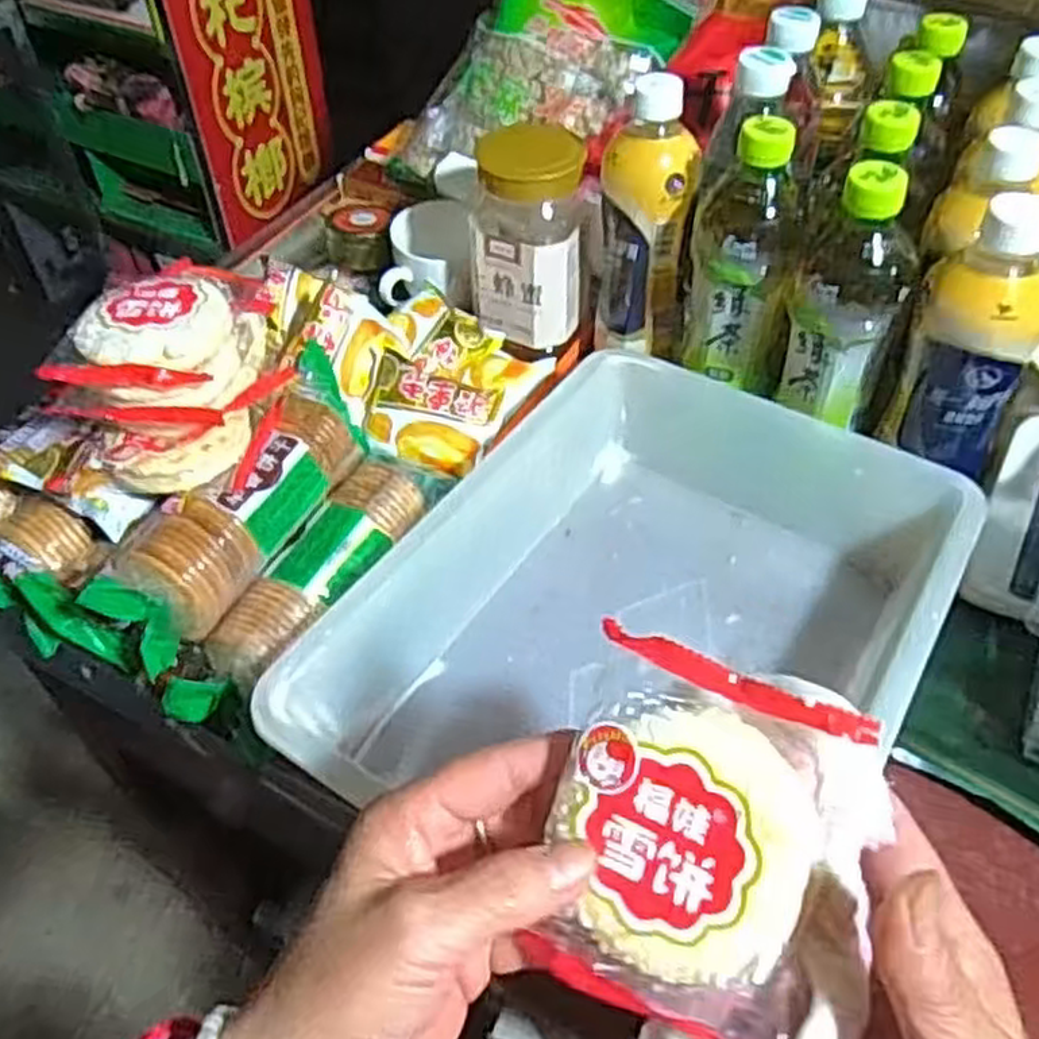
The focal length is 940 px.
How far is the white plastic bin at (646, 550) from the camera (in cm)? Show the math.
Endpoints: (269, 666), (959, 587)
Real size ≈ 36.6 cm
Size in the image = √((959 − 269)² + (666 − 587)²) = 695 px
Distance = focal length × real size / size in the image = 940 × 36.6 / 695 = 49.5 cm
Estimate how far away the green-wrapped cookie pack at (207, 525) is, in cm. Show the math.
Endpoints: (328, 362), (94, 613)
Real size ≈ 18.9 cm
Size in the image = √((328 − 94)² + (613 − 362)²) = 343 px
Distance = focal length × real size / size in the image = 940 × 18.9 / 343 = 51.8 cm
